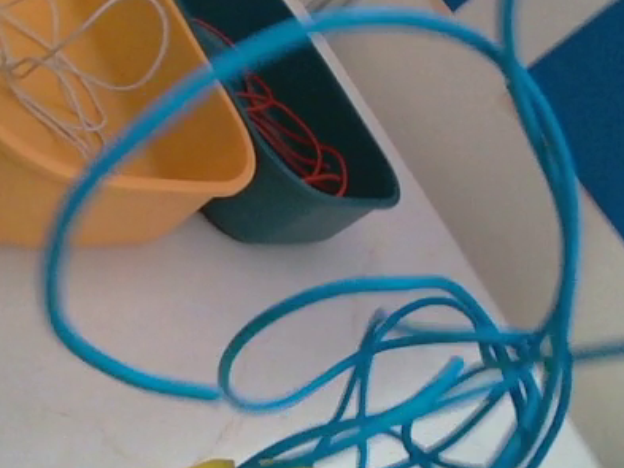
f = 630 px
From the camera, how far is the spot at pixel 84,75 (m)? About 0.354 metres.
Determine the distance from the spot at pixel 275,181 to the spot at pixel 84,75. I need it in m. About 0.130 metres.
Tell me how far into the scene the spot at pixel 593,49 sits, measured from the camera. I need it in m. About 0.701 metres.
